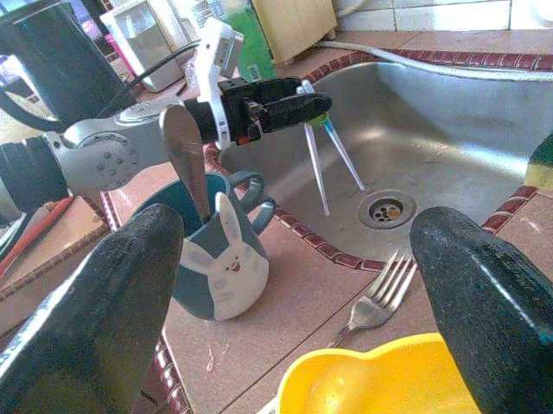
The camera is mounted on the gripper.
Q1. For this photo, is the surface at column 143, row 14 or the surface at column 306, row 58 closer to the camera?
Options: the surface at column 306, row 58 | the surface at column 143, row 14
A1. the surface at column 306, row 58

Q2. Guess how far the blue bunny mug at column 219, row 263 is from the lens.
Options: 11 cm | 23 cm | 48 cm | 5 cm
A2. 23 cm

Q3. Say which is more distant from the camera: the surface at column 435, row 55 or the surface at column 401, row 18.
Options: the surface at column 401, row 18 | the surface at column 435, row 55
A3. the surface at column 401, row 18

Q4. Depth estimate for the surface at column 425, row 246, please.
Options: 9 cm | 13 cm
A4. 9 cm

